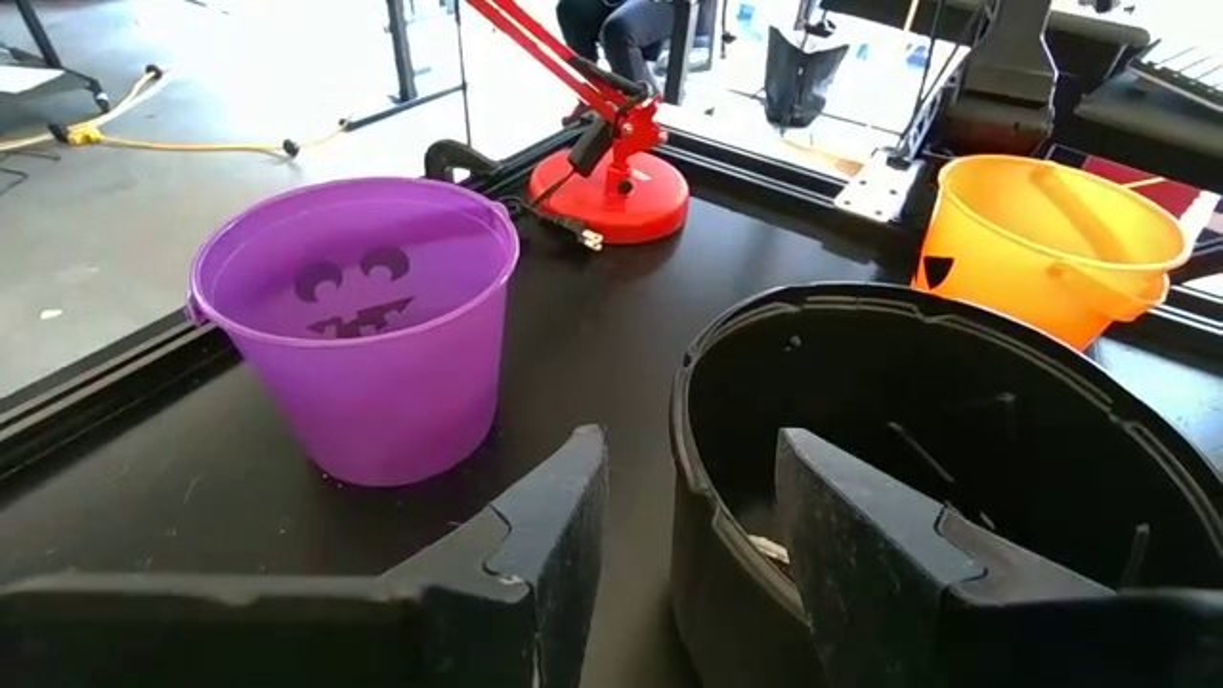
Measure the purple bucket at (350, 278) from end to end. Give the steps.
Real size ~ 16.0 cm
Edges: (325, 471), (366, 180)
Size in the image = sqrt((366 - 325)**2 + (471 - 180)**2) = 294 px
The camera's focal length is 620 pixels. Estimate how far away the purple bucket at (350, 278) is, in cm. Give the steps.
Distance from the camera = focal length * real size / size in the image = 620 * 16.0 / 294 = 33.7 cm
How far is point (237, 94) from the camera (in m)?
2.734
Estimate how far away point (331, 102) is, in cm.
273.1
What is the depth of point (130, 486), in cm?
31.9
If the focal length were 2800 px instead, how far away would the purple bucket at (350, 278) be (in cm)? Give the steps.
Distance from the camera = focal length * real size / size in the image = 2800 * 16.0 / 294 = 152.4 cm
